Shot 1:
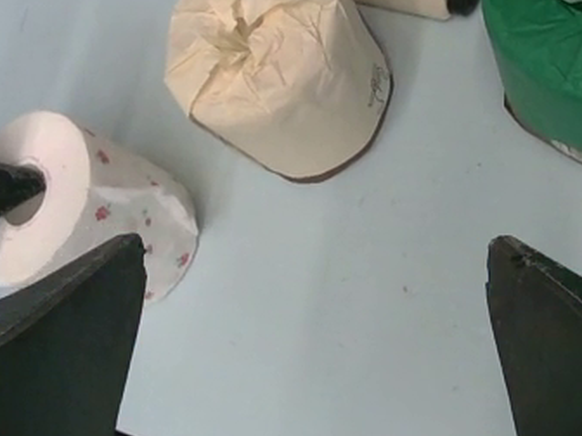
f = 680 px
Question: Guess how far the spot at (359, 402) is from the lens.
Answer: 15.9 inches

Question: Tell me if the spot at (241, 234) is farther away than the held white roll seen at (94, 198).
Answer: Yes

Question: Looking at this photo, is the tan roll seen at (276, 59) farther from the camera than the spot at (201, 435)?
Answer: No

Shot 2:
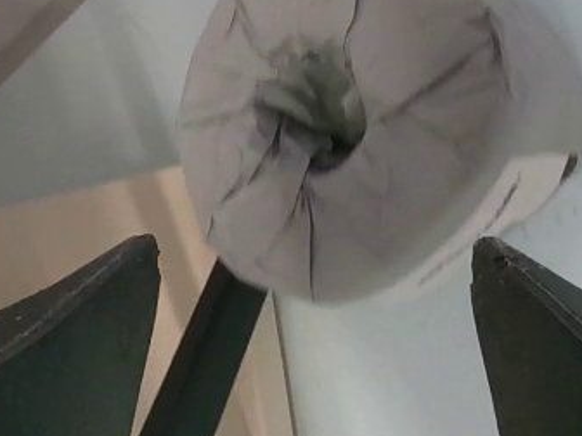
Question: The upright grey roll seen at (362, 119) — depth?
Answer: 7.4 inches

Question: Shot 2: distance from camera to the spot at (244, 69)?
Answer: 7.8 inches

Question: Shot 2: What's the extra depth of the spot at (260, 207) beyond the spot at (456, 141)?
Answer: 1.2 inches

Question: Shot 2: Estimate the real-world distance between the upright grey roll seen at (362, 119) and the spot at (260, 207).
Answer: 1.5 inches

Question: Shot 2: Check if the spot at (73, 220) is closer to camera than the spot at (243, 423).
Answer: No

